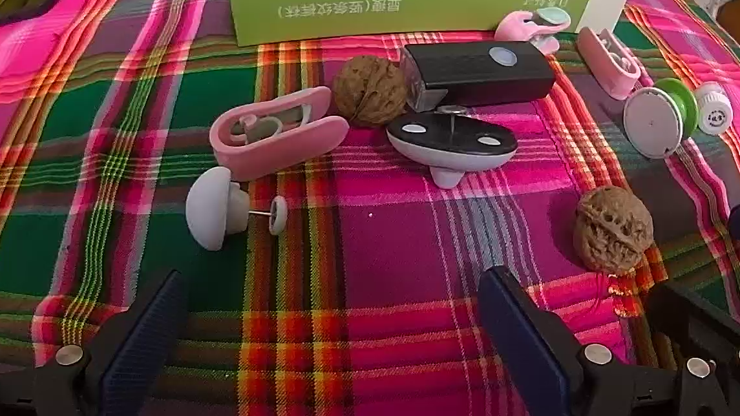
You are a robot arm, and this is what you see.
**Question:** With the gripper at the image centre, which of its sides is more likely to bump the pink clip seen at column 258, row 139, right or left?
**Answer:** left

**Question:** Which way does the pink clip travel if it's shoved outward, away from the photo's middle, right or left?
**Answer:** left

